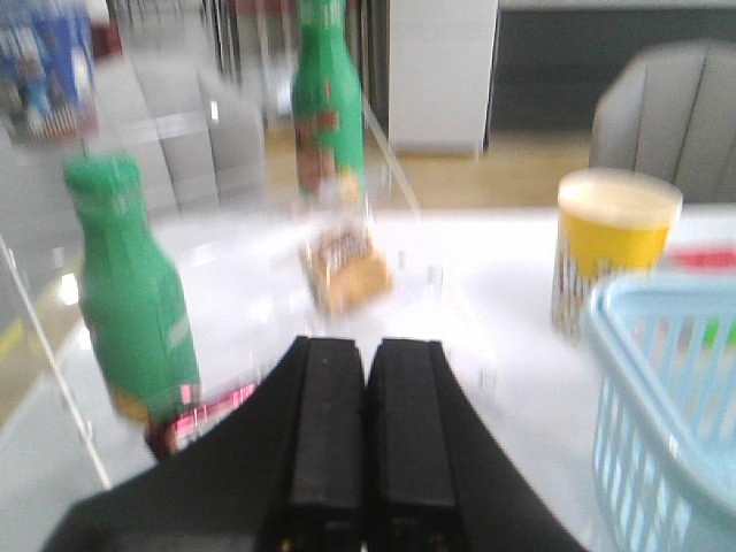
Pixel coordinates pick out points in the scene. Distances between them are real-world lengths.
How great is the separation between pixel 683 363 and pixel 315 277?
31.3 centimetres

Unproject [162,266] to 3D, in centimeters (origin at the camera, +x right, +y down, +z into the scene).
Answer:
(-13.7, 1.0, 37.5)

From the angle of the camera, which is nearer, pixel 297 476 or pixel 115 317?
pixel 297 476

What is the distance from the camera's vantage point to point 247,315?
70.3 centimetres

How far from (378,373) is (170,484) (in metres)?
0.04

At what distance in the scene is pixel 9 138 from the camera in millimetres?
427

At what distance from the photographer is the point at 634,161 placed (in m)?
1.69

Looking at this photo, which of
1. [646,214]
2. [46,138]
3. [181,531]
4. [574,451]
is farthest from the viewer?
[646,214]

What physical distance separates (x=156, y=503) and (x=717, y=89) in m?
1.84

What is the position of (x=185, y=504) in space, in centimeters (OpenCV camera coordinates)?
(-2.1, 2.9, 6.5)

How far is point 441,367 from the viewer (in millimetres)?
102

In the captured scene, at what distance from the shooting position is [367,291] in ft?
1.72

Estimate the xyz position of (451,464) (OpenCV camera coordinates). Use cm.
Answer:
(1.1, 2.9, 7.7)

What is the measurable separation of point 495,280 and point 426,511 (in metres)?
0.73

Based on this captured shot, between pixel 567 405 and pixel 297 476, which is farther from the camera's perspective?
pixel 567 405

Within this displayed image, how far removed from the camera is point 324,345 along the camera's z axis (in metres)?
0.11

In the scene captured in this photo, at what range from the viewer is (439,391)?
0.09 meters

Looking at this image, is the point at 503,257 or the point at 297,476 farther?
the point at 503,257

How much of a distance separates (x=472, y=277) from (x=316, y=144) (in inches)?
14.17

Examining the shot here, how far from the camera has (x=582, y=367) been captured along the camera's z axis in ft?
2.04

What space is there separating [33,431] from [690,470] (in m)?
0.56

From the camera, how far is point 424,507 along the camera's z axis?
0.07 m

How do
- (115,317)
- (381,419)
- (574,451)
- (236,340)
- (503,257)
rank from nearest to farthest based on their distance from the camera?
(381,419) → (115,317) → (574,451) → (236,340) → (503,257)
